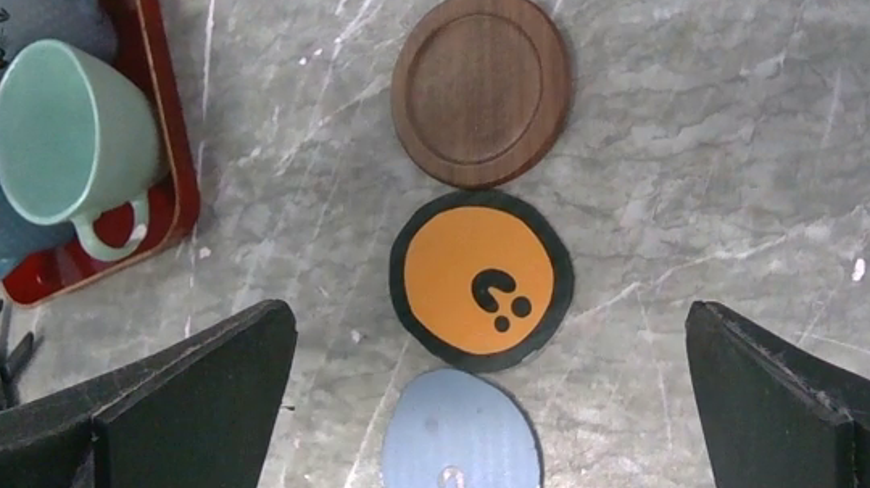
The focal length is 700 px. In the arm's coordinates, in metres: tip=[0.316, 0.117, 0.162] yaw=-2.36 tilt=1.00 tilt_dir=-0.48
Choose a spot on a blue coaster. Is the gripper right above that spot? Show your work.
Blue coaster: pixel (461, 451)
Spot straight below the gripper: (662, 292)
Gap right in the picture: about -0.093 m
Gap up in the picture: about -0.074 m
Picture right, in the arm's axes = (cos(yaw), sin(yaw)) = (cos(-2.36), sin(-2.36)) = (-0.710, -0.704)
Picture up, in the arm's axes = (-sin(yaw), cos(yaw)) = (0.704, -0.710)
Move = gap right * picture right + gap up * picture up = -0.093 * (-0.710, -0.704) + (-0.074) * (0.704, -0.710) = (0.014, 0.118) m
Goal = tip + move = (0.316, 0.117) + (0.014, 0.118) = (0.330, 0.235) m
Length of the move = sqrt(0.014^2 + 0.118^2) = 0.119 m
Lined up (within 0.02 m)? 0.119 >= 0.02, so no
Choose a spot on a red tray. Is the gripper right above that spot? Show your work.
Red tray: pixel (58, 269)
Spot straight below the gripper: (662, 292)
Gap right in the picture: about -0.380 m
Gap up in the picture: about 0.010 m
Picture right, in the arm's axes = (cos(yaw), sin(yaw)) = (cos(-2.36), sin(-2.36)) = (-0.710, -0.704)
Picture up, in the arm's axes = (-sin(yaw), cos(yaw)) = (0.704, -0.710)
Move = gap right * picture right + gap up * picture up = -0.380 * (-0.710, -0.704) + 0.010 * (0.704, -0.710) = (0.277, 0.260) m
Goal = tip + move = (0.316, 0.117) + (0.277, 0.260) = (0.593, 0.377) m
Length of the move = sqrt(0.277^2 + 0.260^2) = 0.380 m
Lined up (within 0.02 m)? 0.380 >= 0.02, so no
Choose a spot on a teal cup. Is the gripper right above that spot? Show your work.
Teal cup: pixel (73, 121)
Spot straight below the gripper: (662, 292)
Gap right in the picture: about -0.290 m
Gap up in the picture: about 0.087 m
Picture right, in the arm's axes = (cos(yaw), sin(yaw)) = (cos(-2.36), sin(-2.36)) = (-0.710, -0.704)
Picture up, in the arm's axes = (-sin(yaw), cos(yaw)) = (0.704, -0.710)
Move = gap right * picture right + gap up * picture up = -0.290 * (-0.710, -0.704) + 0.087 * (0.704, -0.710) = (0.267, 0.142) m
Goal = tip + move = (0.316, 0.117) + (0.267, 0.142) = (0.583, 0.259) m
Length of the move = sqrt(0.267^2 + 0.142^2) = 0.302 m
Lined up (within 0.02 m)? 0.302 >= 0.02, so no
